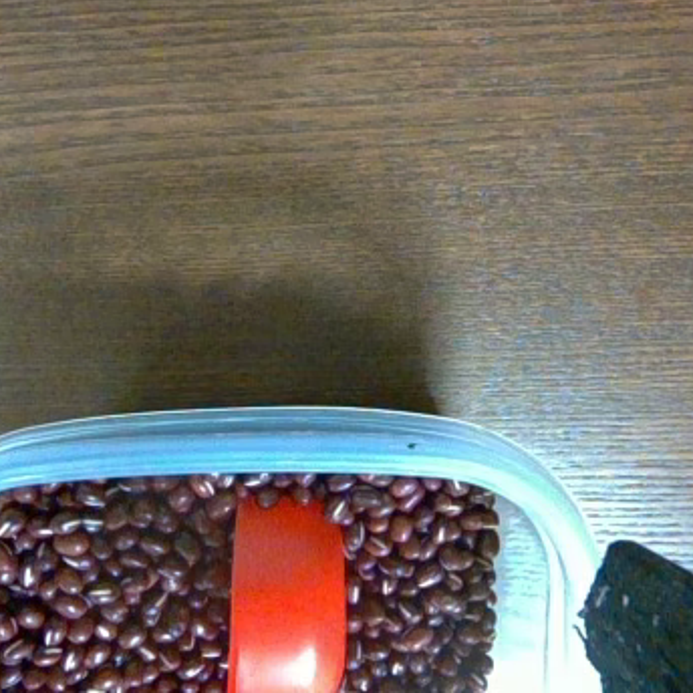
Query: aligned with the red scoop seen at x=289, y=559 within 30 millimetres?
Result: no
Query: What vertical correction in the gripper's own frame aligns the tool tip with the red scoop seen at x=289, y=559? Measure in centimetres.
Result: 4.9 centimetres down
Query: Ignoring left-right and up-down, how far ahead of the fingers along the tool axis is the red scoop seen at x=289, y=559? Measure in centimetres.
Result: 5.2 centimetres
